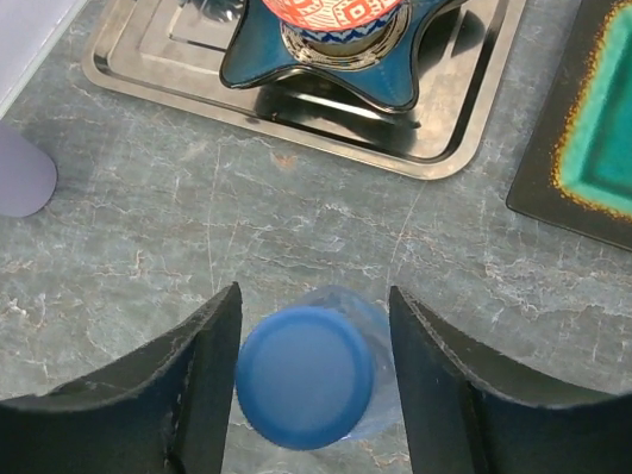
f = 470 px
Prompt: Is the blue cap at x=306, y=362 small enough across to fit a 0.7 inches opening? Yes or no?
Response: no

